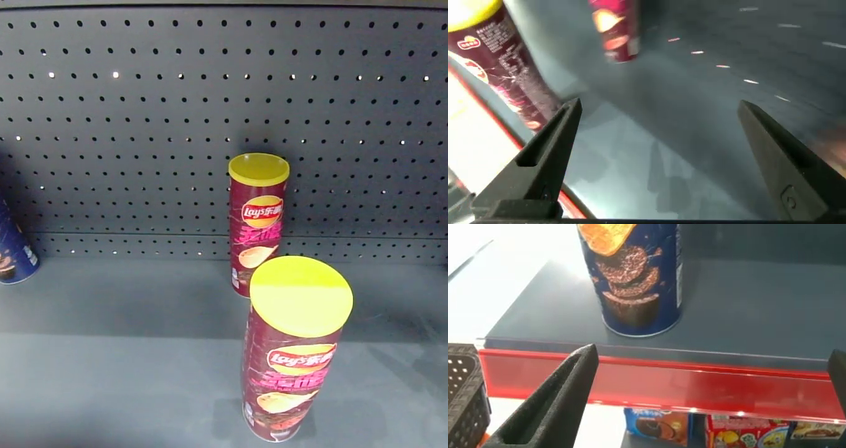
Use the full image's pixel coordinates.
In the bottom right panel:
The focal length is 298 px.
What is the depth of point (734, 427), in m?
0.524
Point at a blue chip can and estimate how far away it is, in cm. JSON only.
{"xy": [630, 265], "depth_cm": 18.3}
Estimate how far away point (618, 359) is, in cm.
21.5
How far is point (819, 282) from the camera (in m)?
0.269
